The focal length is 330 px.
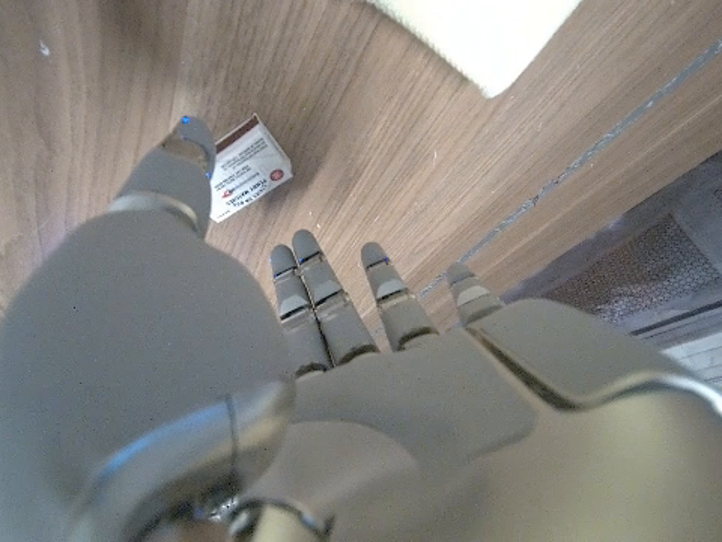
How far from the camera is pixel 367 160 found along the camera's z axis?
0.22 metres

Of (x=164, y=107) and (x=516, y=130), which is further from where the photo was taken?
(x=516, y=130)

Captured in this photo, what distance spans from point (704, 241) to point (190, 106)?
22.87 inches

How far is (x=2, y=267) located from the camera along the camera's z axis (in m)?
0.17

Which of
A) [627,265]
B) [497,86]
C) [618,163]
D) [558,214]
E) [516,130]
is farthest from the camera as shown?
[627,265]

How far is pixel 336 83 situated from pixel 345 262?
176 millimetres

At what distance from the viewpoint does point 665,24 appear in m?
0.24

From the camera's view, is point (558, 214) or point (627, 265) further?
point (627, 265)

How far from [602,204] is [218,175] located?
49.1cm

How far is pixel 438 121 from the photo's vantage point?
223mm

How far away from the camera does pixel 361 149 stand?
21.3 cm

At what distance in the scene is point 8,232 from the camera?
0.15m

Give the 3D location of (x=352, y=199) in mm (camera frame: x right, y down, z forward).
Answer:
(-8, -49, 250)

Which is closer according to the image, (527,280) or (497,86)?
(497,86)

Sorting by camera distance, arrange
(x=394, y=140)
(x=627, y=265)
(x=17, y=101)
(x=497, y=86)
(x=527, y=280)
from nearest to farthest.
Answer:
(x=17, y=101)
(x=497, y=86)
(x=394, y=140)
(x=627, y=265)
(x=527, y=280)

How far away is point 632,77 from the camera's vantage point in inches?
10.67

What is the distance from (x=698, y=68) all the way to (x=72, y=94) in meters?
0.42

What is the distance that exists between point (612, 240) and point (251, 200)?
1.852 feet

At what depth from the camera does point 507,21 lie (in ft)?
0.51

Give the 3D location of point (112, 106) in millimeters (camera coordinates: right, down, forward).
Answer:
(-105, -64, 130)

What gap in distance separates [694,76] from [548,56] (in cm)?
17.7

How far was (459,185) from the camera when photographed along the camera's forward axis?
0.30 metres

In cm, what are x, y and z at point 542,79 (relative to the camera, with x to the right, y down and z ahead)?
(11.2, -11.1, 23.1)
